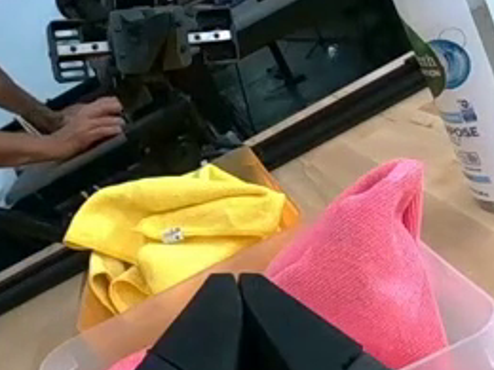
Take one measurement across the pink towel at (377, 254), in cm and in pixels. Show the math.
Real size ≈ 7.9 cm
Edges: (330, 204), (440, 320)
Size in pixels = √((440 − 330)² + (320 − 204)²) = 160 px
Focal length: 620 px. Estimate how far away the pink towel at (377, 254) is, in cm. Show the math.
Depth = focal length × real size / size in pixels = 620 × 7.9 / 160 = 30.6 cm
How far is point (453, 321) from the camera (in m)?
0.306
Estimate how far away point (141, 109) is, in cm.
70.4
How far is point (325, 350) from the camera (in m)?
0.075
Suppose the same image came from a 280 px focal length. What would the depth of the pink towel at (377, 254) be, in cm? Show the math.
Depth = focal length × real size / size in pixels = 280 × 7.9 / 160 = 13.8 cm
